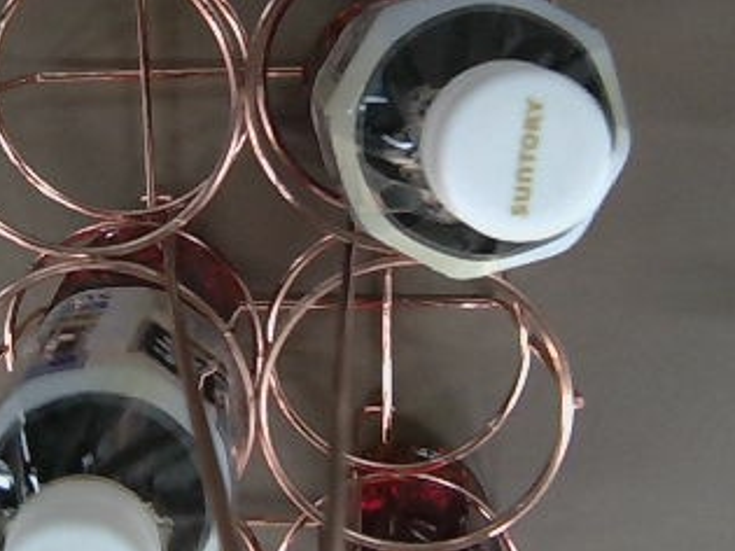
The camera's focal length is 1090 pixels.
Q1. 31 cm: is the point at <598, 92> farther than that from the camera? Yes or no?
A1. No.

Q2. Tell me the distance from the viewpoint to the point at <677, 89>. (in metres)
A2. Approximately 0.400 m.

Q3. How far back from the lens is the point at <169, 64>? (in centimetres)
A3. Approximately 39.6 cm.

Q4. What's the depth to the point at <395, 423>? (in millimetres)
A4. Approximately 426 mm.

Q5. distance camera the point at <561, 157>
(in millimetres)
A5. Approximately 192 mm.

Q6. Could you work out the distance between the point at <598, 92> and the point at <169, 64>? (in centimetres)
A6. Approximately 21.7 cm.

